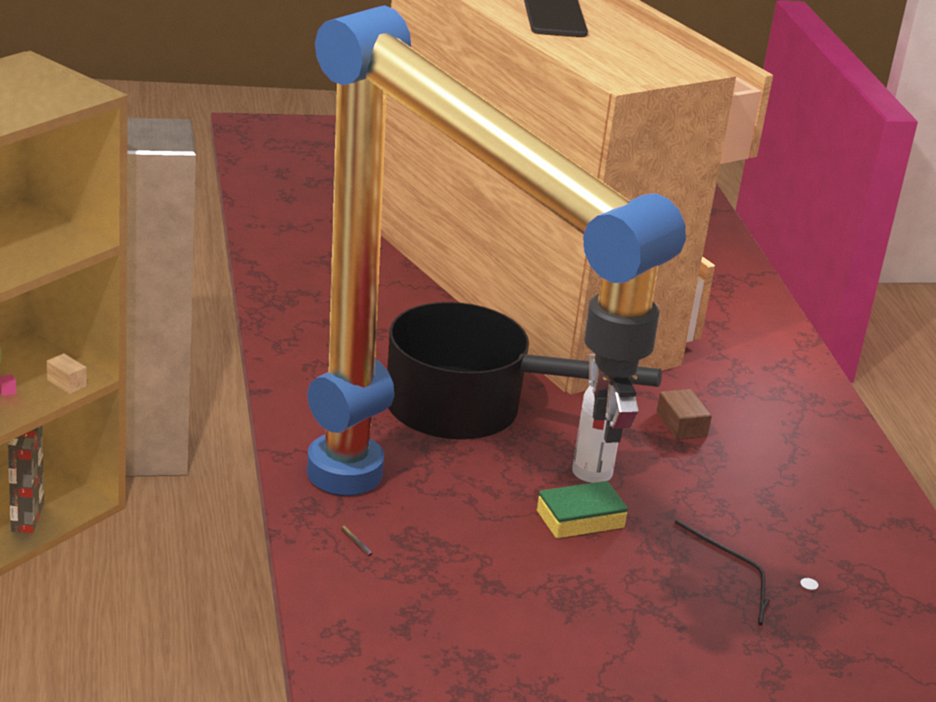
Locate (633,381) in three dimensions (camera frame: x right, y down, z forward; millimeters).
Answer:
(194, 36, 2096)

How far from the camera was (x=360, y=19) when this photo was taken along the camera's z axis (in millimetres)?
1779

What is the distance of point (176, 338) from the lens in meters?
3.09

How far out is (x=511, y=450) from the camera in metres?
2.14

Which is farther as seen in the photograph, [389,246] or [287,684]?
[389,246]

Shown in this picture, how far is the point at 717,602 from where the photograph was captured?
6.313 feet

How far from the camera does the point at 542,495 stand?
2.02m

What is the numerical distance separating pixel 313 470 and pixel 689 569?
1.424 ft

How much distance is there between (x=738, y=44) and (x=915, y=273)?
1.03m

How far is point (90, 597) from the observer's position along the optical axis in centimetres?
292.4

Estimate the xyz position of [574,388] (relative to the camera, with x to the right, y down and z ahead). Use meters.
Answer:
(0.134, 0.048, 2.260)

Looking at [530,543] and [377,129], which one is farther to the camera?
[530,543]

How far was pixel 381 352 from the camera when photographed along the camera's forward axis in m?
2.30

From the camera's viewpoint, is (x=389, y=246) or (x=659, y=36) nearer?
(x=659, y=36)

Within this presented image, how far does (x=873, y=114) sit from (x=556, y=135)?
1.53 metres

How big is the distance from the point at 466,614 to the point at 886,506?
56.4cm

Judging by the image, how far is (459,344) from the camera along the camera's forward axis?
226.7 centimetres

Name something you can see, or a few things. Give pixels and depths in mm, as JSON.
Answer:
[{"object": "block", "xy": [683, 413], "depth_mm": 2188}]
